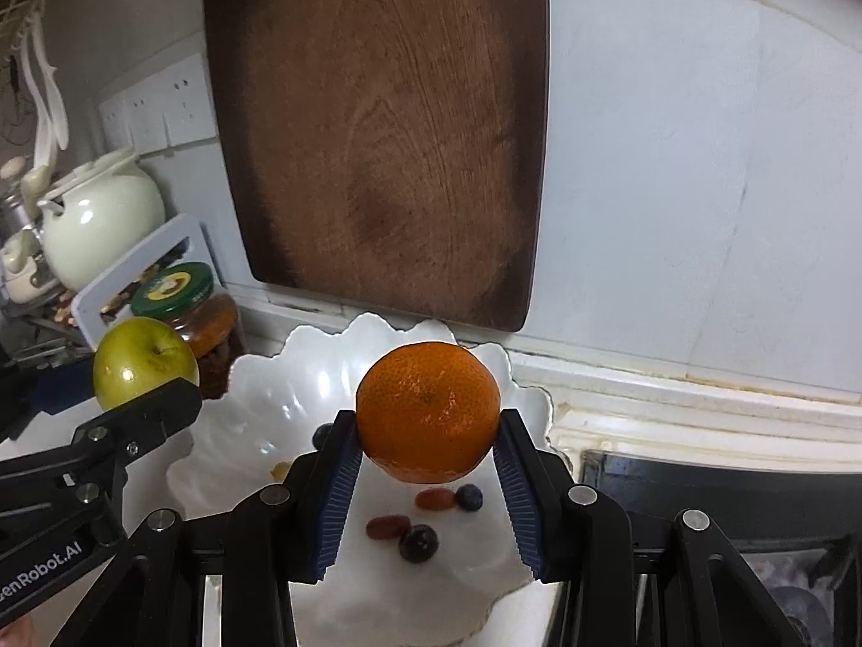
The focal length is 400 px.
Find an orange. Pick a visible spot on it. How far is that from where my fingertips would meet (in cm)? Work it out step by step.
Where the fingertips would meet: pixel (430, 421), depth ≈ 12.9 cm
Orange: pixel (426, 399), depth ≈ 10.6 cm
Forward = object depth - fingertip depth = 10.6 - 12.9 = -2.3 cm
Right of the fingertips ≈ -0.1 cm
Down from the fingertips ≈ -1.3 cm
Total distance = √(forward² + right² + down²) = √((-2.3)² + (-0.1)² + (-1.3)²) = 2.6 cm
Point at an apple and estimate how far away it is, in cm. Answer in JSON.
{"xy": [140, 353], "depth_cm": 11.9}
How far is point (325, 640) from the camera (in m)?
0.16
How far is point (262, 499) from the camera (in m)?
0.07
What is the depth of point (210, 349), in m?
0.29
